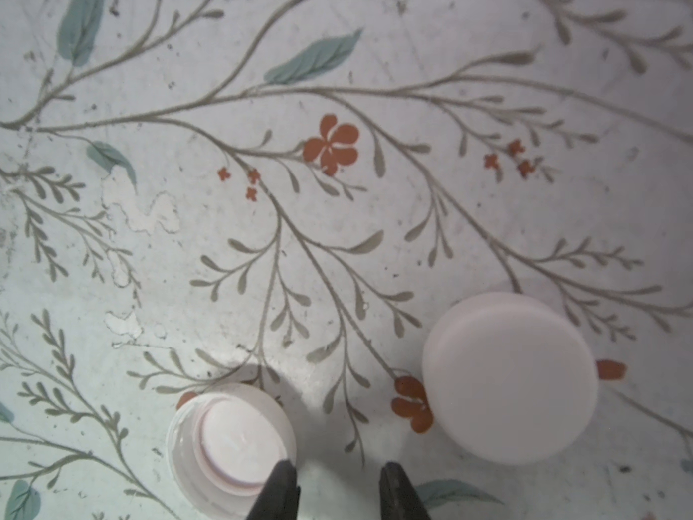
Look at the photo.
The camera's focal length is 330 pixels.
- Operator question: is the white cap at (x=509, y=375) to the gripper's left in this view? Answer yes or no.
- No.
